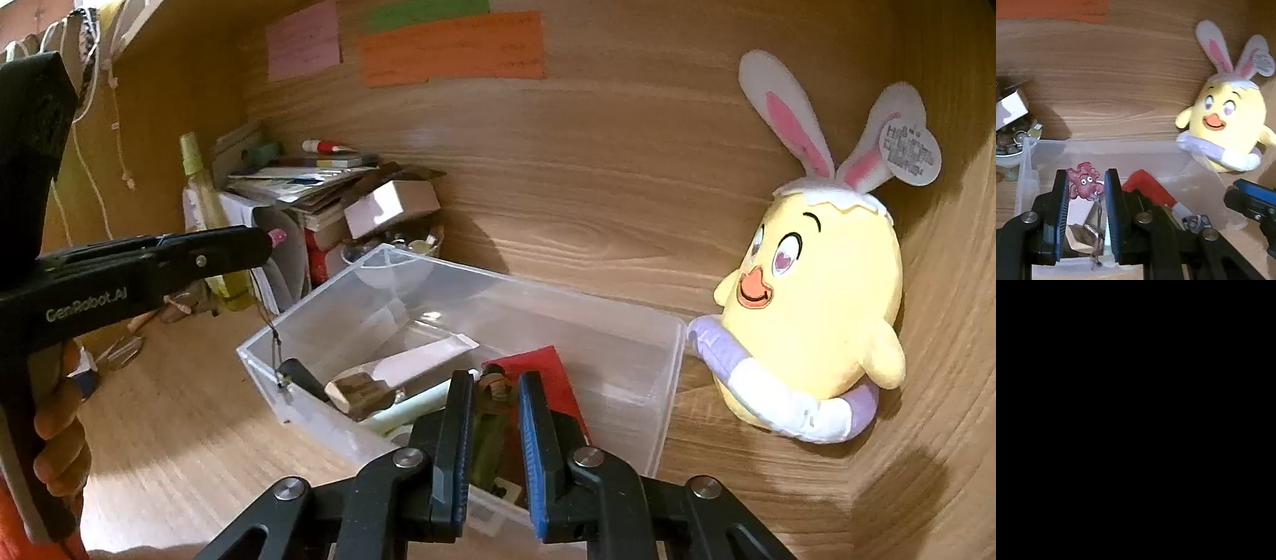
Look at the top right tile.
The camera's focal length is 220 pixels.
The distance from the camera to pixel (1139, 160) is 327 millimeters.
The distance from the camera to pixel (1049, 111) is 349 millimeters.
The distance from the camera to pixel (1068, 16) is 266 millimeters.
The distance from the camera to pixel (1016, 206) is 172 millimeters.
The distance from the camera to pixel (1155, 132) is 470 millimeters.
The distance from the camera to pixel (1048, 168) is 287 millimeters.
